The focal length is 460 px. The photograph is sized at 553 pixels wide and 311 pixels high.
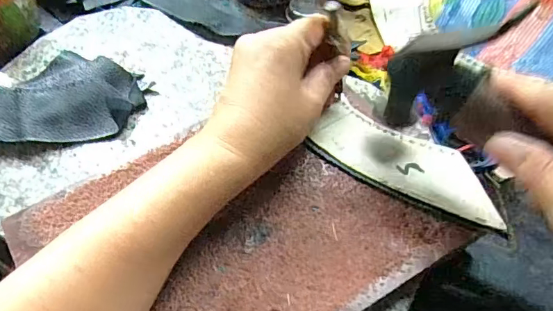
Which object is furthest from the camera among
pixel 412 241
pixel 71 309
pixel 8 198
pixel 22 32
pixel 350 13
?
pixel 350 13

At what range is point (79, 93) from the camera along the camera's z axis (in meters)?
0.375

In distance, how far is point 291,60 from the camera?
0.947ft

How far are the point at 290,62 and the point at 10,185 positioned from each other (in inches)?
9.29

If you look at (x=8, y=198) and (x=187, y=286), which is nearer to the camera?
(x=187, y=286)

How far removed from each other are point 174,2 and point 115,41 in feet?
0.282

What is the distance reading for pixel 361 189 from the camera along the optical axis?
325 millimetres

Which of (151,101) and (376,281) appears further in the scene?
(151,101)

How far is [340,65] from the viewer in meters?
0.331

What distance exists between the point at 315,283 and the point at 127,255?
11.6 centimetres

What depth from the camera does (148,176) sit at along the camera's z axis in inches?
10.40

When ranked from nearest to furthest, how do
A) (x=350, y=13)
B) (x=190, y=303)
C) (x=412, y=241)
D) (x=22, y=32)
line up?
1. (x=190, y=303)
2. (x=412, y=241)
3. (x=22, y=32)
4. (x=350, y=13)

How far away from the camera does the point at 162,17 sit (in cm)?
47.0

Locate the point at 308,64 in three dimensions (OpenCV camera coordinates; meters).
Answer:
(0.019, -0.058, 0.313)

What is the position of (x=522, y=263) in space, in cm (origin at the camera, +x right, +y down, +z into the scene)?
(16.6, 7.5, 34.1)

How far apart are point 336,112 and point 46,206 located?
0.223 m

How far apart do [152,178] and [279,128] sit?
0.082 m

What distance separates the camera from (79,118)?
0.368 meters

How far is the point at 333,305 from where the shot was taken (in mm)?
274

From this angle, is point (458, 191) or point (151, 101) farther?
point (151, 101)

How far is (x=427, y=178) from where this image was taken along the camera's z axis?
32.7cm

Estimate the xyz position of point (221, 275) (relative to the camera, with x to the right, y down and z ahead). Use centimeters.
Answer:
(-3.4, 7.5, 28.1)

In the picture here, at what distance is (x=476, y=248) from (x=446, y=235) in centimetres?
5.4
